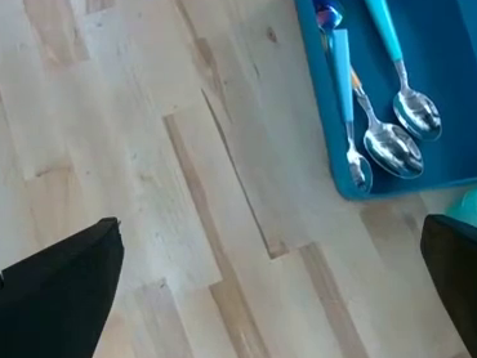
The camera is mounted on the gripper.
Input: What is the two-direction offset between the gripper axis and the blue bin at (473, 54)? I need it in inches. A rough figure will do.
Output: 8 inches to the right and 1 inch up should do it.
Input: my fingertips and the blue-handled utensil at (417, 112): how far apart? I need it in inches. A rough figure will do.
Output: Approximately 12 inches.
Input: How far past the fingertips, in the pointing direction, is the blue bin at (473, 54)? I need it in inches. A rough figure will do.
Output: 13 inches forward.
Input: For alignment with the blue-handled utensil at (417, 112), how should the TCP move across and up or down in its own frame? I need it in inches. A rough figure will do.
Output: In the gripper frame, pointing the fingers straight at the blue-handled utensil at (417, 112) calls for a shift of 6 inches to the right and 1 inch down.
